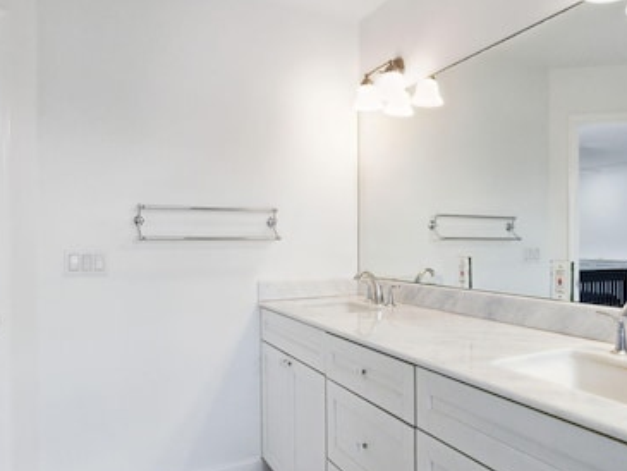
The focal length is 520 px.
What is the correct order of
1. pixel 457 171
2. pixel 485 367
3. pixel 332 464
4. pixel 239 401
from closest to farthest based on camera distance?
1. pixel 485 367
2. pixel 332 464
3. pixel 457 171
4. pixel 239 401

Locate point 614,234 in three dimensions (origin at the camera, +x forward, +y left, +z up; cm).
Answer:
(149, -95, 0)

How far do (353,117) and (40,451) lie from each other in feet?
6.86

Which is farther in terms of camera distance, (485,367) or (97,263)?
(97,263)

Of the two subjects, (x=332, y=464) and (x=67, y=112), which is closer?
(x=332, y=464)

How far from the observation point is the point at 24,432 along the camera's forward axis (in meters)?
2.30

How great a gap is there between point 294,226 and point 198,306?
610 millimetres

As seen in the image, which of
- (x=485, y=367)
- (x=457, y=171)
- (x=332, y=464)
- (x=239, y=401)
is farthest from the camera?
(x=239, y=401)

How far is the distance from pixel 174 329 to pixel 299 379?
0.72m

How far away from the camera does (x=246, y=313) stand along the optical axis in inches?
105

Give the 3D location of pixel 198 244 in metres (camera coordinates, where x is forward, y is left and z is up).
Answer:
(2.57, 0.52, -0.04)

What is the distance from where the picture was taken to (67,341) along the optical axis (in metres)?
2.39

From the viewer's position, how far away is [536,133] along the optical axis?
1.79 m

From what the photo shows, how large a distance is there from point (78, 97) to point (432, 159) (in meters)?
1.56

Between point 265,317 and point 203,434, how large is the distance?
0.61 meters

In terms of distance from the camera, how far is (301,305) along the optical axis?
254cm

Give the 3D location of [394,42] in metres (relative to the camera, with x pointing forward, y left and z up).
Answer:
(2.58, -0.42, 0.99)

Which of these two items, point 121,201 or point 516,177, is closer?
point 516,177

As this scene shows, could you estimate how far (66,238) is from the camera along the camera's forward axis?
93.8 inches

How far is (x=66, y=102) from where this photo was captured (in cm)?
238

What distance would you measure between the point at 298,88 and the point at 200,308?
1219 millimetres

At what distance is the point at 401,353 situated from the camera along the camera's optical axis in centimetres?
141

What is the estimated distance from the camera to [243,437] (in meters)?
2.66
